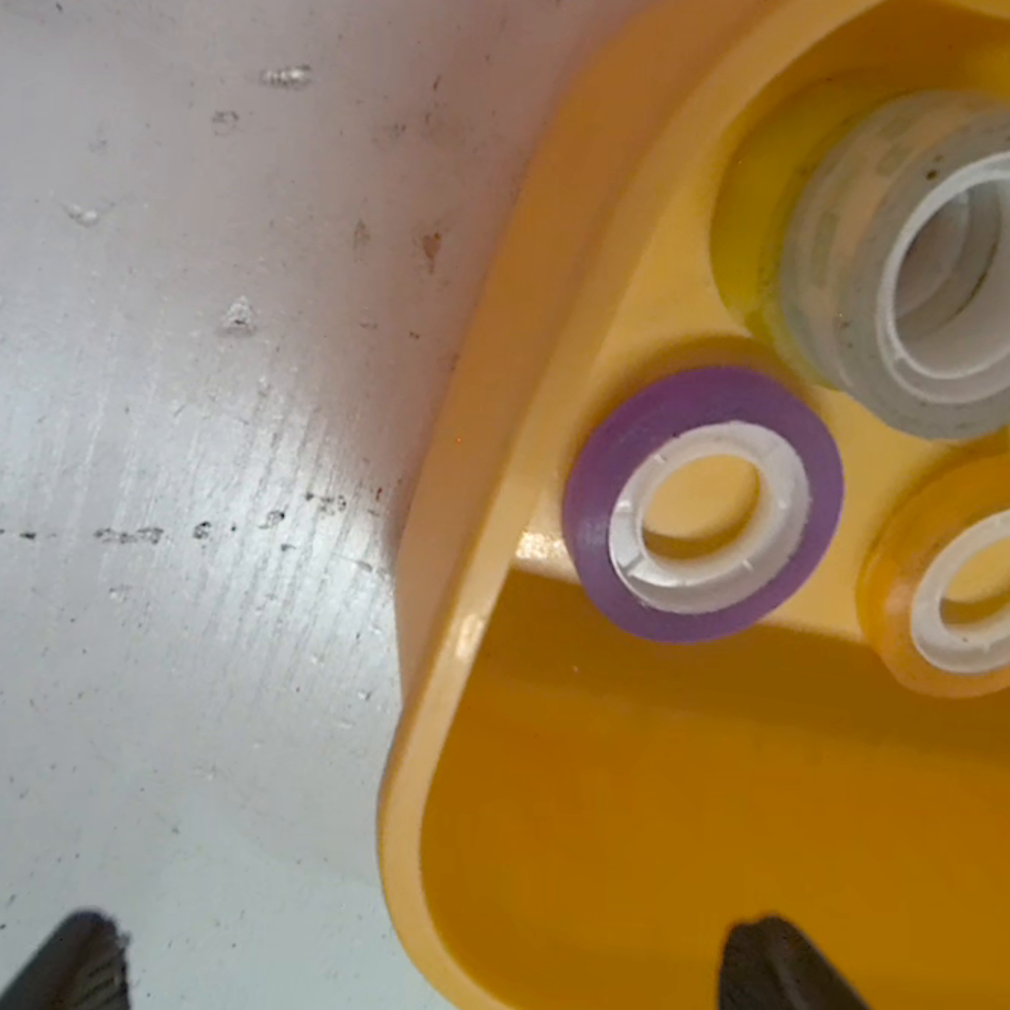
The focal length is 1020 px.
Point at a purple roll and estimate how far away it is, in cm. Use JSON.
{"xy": [722, 410], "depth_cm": 18.5}
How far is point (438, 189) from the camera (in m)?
0.169
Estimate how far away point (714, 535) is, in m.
0.204
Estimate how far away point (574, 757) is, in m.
0.208
